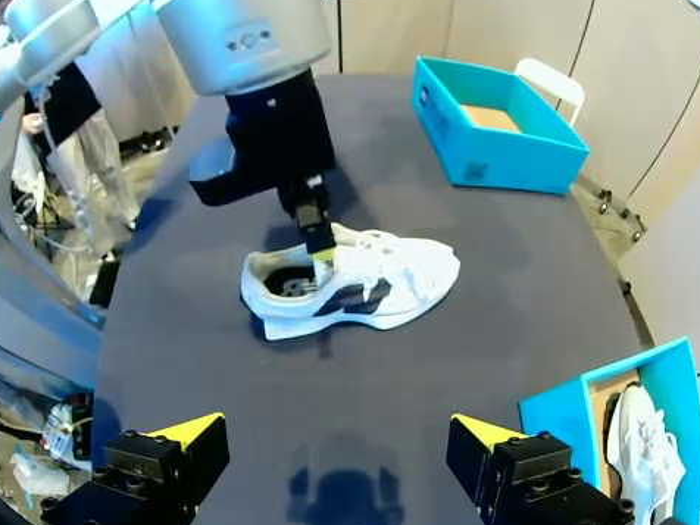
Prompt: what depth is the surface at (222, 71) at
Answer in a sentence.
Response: In this image, the depth of the surface at (222, 71) is roughly 0.138 metres.

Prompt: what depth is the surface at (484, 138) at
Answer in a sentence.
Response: In this image, the depth of the surface at (484, 138) is roughly 0.476 metres.

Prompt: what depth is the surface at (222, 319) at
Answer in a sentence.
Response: In this image, the depth of the surface at (222, 319) is roughly 0.416 metres.

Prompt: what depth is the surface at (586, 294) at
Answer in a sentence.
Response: In this image, the depth of the surface at (586, 294) is roughly 0.447 metres.

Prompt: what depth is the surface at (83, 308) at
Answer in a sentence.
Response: In this image, the depth of the surface at (83, 308) is roughly 0.619 metres.

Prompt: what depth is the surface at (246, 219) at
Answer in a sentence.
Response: In this image, the depth of the surface at (246, 219) is roughly 0.521 metres.

